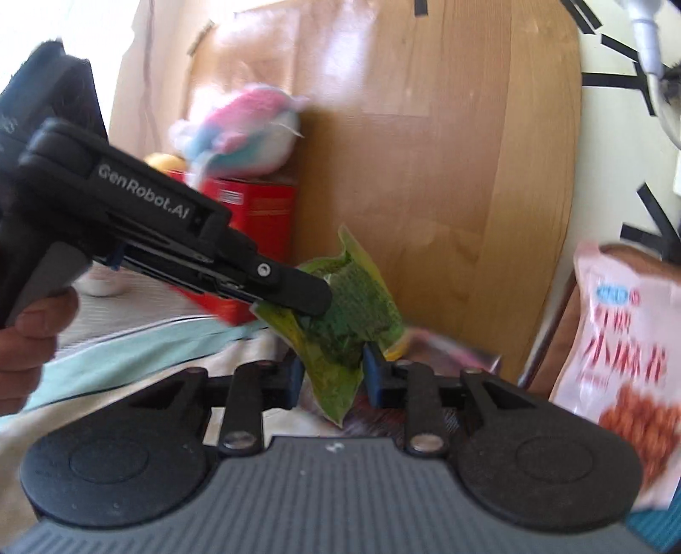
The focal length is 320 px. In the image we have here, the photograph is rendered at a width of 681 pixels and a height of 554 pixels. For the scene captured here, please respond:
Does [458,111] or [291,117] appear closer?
[458,111]

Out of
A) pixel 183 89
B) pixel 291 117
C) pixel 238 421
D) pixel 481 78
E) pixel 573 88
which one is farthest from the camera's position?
pixel 183 89

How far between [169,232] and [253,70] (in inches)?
19.28

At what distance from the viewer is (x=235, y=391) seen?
0.250 ft

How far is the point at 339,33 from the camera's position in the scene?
35.0 centimetres

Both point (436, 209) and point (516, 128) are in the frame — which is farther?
point (436, 209)

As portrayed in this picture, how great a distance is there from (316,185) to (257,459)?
39.2 cm

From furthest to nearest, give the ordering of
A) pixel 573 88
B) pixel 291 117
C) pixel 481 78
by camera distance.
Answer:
pixel 291 117, pixel 481 78, pixel 573 88

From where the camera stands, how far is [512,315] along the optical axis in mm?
297

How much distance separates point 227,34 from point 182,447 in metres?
0.672

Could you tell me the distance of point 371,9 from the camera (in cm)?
31.6

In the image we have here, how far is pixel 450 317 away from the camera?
13.51 inches

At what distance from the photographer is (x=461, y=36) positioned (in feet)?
0.868

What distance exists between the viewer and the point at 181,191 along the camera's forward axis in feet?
0.288

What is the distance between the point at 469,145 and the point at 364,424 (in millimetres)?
284

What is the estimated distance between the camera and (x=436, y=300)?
35.0 centimetres

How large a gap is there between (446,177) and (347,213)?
0.437ft

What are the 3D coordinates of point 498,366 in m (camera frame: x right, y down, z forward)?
(0.159, 0.086, 0.272)

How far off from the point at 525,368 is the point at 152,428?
358mm

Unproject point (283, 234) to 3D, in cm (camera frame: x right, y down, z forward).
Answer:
(-7.1, -5.9, 43.0)

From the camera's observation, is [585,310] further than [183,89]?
No

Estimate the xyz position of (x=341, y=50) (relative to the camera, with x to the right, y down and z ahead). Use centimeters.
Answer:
(0.9, -30.7, 35.3)

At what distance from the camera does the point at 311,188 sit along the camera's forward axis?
41.6 centimetres
